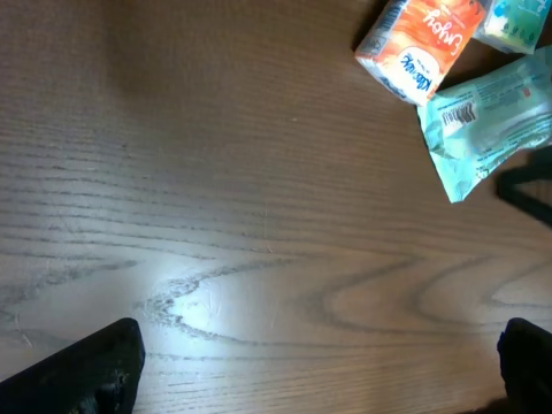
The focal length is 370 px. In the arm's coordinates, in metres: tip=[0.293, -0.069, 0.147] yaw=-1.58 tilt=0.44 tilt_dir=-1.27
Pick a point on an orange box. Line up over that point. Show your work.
Orange box: at (421, 33)
Spot straight below the gripper: (213, 186)
Error right in the picture ≈ 0.121 m
Error up in the picture ≈ 0.090 m
Picture right, in the arm's axes = (cos(yaw), sin(yaw)) = (cos(-1.58), sin(-1.58)) = (-0.009, -1.000)
Picture up, in the arm's axes = (-sin(yaw), cos(yaw)) = (1.000, -0.009)
Move = error right · picture right + error up · picture up = 0.121 · (-0.009, -1.000) + 0.090 · (1.000, -0.009) = (0.089, -0.122) m
Goal = tip + move = (0.293, -0.069) + (0.089, -0.122) = (0.382, -0.191) m
Length of the move = √(0.089² + (-0.122)²) = 0.151 m
Lined up before the move (within 0.02 m)? 0.151 ≥ 0.02, so no
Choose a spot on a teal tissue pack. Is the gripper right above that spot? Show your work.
Teal tissue pack: at (492, 116)
Spot straight below the gripper: (213, 186)
Error right in the picture ≈ 0.189 m
Error up in the picture ≈ 0.041 m
Picture right, in the arm's axes = (cos(yaw), sin(yaw)) = (cos(-1.58), sin(-1.58)) = (-0.009, -1.000)
Picture up, in the arm's axes = (-sin(yaw), cos(yaw)) = (1.000, -0.009)
Move = error right · picture right + error up · picture up = 0.189 · (-0.009, -1.000) + 0.041 · (1.000, -0.009) = (0.039, -0.189) m
Goal = tip + move = (0.293, -0.069) + (0.039, -0.189) = (0.332, -0.258) m
Length of the move = √(0.039² + (-0.189)²) = 0.193 m
Lined up (within 0.02 m)? 0.193 ≥ 0.02, so no
